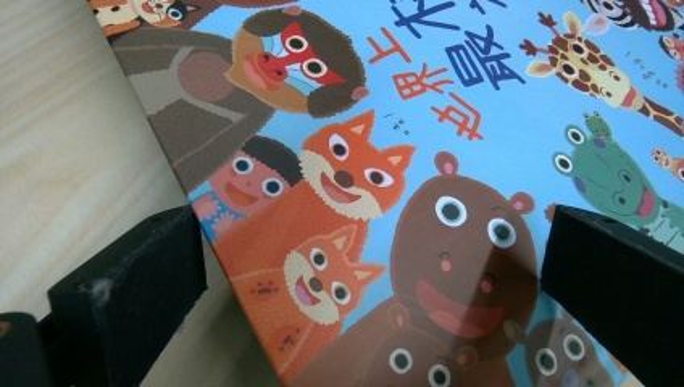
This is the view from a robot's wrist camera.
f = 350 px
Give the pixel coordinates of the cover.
(452, 121)

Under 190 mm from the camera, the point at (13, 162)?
Yes

